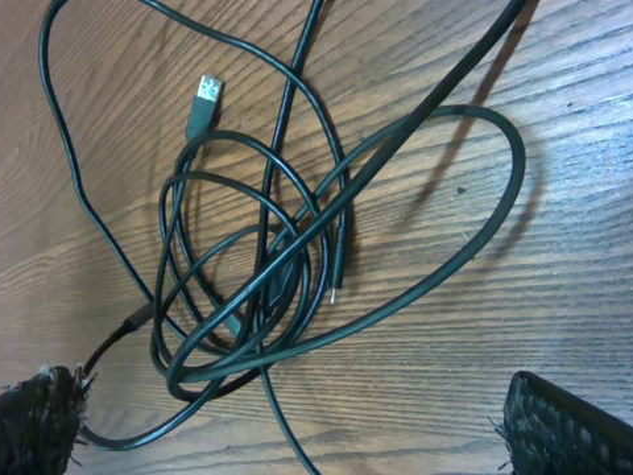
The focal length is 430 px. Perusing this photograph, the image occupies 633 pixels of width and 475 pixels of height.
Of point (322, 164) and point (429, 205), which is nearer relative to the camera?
point (429, 205)

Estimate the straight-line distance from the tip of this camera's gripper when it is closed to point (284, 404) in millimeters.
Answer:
167

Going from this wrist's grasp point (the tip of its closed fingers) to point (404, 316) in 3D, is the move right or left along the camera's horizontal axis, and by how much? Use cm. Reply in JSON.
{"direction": "right", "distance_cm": 4.4}

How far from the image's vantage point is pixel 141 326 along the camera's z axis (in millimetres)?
333

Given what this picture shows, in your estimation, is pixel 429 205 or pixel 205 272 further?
pixel 205 272

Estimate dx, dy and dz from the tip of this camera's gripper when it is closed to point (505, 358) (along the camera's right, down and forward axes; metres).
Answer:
(0.080, 0.014, 0.079)

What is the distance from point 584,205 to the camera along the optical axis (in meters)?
0.153

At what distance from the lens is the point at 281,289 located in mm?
226

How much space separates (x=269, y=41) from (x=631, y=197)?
18.1 centimetres

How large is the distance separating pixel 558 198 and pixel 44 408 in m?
0.167

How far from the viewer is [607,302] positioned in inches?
6.00

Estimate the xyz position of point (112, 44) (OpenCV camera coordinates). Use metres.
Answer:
(-0.157, -0.149, 0.320)

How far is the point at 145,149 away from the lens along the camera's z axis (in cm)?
30.7

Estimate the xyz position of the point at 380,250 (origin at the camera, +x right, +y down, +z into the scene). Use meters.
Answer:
(0.030, 0.006, 0.203)

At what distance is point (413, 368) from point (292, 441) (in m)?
0.092

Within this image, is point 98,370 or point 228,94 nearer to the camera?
point 228,94

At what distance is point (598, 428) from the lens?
7.1cm

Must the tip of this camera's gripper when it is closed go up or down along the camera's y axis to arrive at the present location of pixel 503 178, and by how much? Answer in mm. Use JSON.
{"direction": "up", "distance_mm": 57}

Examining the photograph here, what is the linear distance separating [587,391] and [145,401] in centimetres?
30.9

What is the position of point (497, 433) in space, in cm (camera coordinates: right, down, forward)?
(7.5, 8.1, 17.9)

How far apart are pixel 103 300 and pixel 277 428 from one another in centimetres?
20.6

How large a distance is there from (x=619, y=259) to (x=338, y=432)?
6.10 inches

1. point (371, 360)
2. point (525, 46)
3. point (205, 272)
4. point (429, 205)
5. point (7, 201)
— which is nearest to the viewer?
point (525, 46)

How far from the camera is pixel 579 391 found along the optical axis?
160 millimetres

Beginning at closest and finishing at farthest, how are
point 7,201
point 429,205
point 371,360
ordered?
point 429,205 → point 371,360 → point 7,201

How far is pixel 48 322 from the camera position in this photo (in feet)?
1.460

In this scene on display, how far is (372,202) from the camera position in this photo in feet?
0.665
